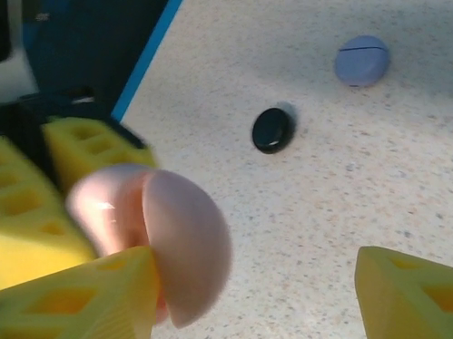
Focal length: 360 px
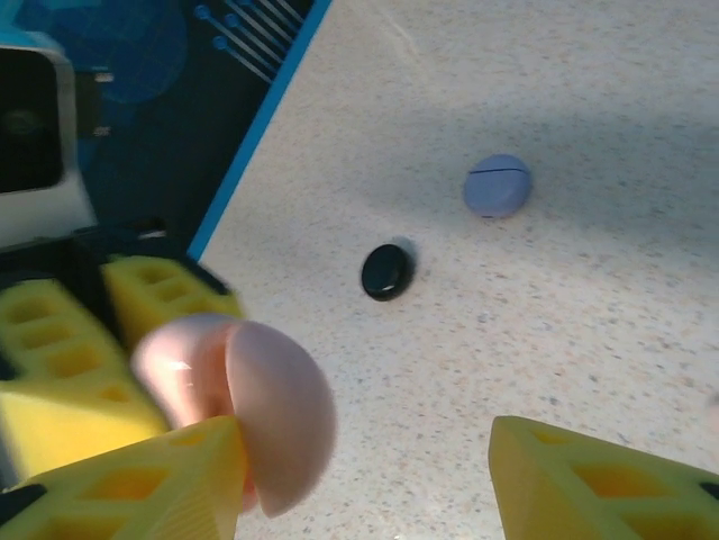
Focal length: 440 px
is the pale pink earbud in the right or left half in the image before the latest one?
left
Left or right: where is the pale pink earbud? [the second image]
left
